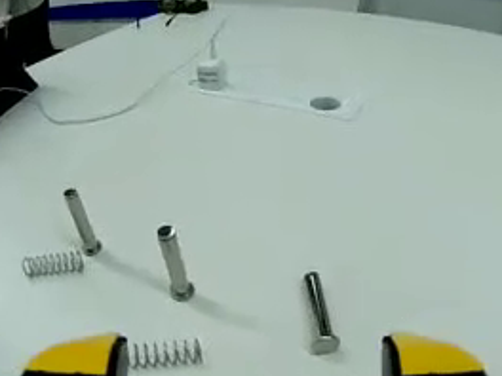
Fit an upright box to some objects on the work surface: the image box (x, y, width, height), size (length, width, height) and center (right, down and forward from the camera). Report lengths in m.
- metal pin: [304, 272, 36, 83]; [0.055, 0.014, 0.016]; [0.042, 0.079, 0.238] m
- metal pin: [158, 224, 36, 78]; [0.012, 0.012, 0.057]; [-0.048, 0.051, 0.253] m

